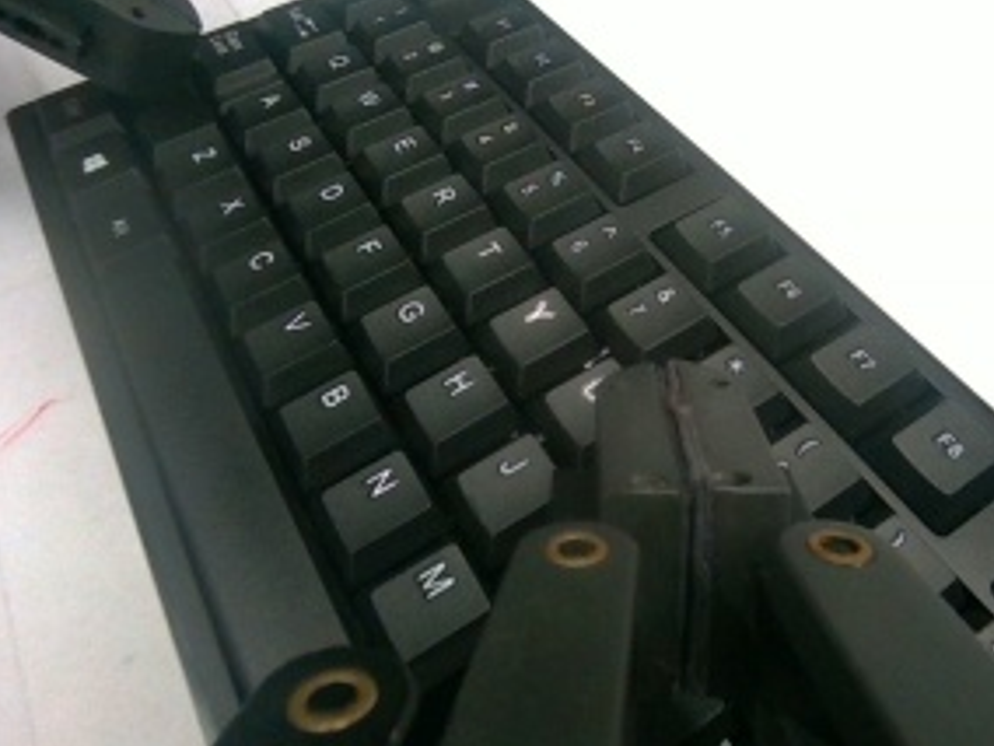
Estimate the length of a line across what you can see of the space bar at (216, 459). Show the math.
True span ≈ 1.5 cm
Edge pixels: (167, 482), (256, 442)
Span in pixels = √((256 − 167)² + (482 − 442)²) = 98 px
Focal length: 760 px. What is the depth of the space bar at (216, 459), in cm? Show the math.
Distance = focal length × true span ÷ span in pixels = 760 × 1.5 ÷ 98 = 11.6 cm
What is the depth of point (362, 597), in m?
0.113
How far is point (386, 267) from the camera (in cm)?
14.4
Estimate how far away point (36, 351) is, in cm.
16.1
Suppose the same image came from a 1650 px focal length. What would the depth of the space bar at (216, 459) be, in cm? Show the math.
Distance = focal length × true span ÷ span in pixels = 1650 × 1.5 ÷ 98 = 25.3 cm
